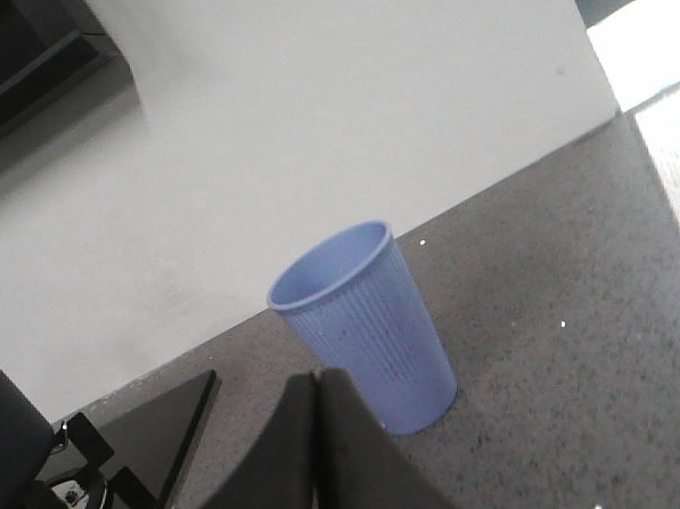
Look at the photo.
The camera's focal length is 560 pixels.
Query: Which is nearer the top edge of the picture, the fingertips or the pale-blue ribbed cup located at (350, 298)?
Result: the pale-blue ribbed cup located at (350, 298)
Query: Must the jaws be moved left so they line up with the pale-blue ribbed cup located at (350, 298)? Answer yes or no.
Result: no
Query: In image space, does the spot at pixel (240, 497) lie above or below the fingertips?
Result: below
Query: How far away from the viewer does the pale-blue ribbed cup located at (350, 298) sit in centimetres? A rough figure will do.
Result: ~28 centimetres
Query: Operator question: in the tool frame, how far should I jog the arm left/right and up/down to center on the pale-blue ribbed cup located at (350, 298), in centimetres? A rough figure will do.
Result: 2 centimetres to the right, 4 centimetres down
